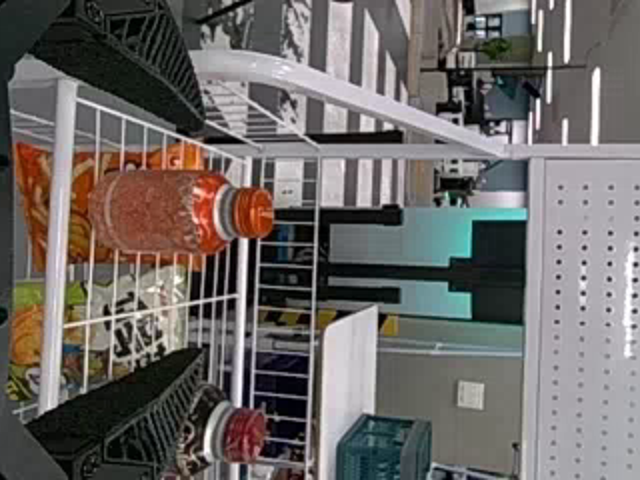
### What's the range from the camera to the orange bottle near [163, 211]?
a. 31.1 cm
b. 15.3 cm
a. 31.1 cm

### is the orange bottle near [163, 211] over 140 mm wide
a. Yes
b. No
b. No

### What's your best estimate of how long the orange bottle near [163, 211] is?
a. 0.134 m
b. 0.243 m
a. 0.134 m

